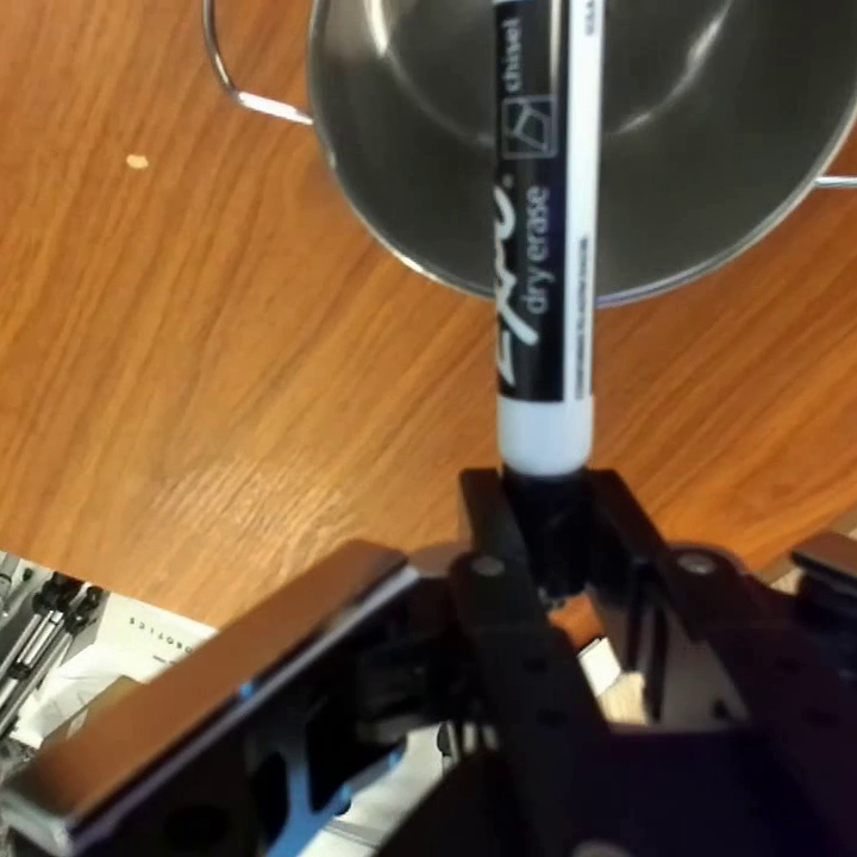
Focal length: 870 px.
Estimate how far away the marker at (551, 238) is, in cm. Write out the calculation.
True span: about 1.7 cm
Edges: (494, 238), (595, 238)
Span in pixels = 595 - 494 = 101 px
Distance = focal length * true span / span in pixels = 870 * 1.7 / 101 = 14.6 cm
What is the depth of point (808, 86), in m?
0.16
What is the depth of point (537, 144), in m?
0.14
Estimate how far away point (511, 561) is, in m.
0.13
